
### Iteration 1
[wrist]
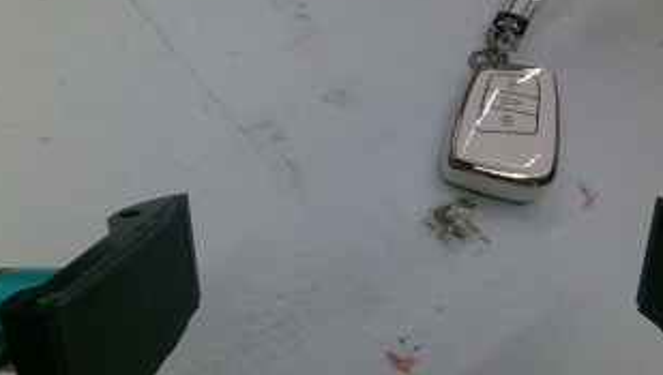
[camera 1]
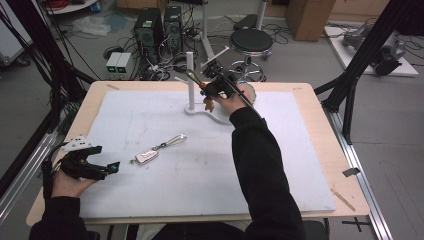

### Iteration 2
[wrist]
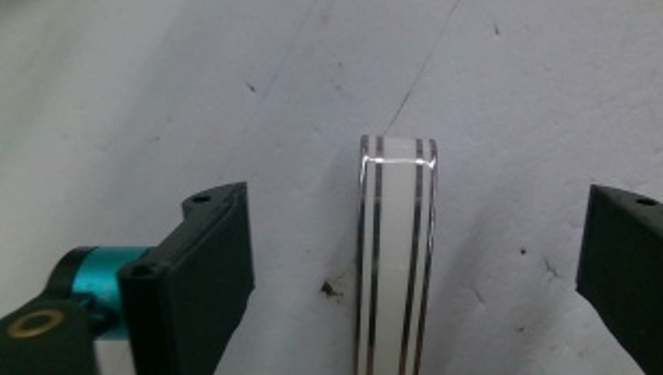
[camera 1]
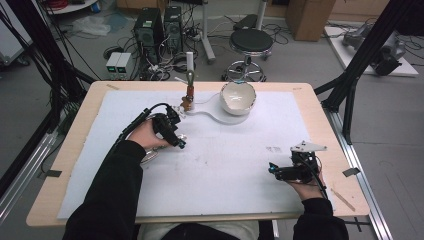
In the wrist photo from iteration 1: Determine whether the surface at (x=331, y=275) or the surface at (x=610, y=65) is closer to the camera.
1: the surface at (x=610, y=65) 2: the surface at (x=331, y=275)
2
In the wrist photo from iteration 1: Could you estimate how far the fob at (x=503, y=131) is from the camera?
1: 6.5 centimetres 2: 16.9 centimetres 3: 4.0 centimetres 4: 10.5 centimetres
2
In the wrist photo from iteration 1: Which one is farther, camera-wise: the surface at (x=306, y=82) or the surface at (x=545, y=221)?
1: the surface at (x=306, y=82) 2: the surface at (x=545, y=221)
1
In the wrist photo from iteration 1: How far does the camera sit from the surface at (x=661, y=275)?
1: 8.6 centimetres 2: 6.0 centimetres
1
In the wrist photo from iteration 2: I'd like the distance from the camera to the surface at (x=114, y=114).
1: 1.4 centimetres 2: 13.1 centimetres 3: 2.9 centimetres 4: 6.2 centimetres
2
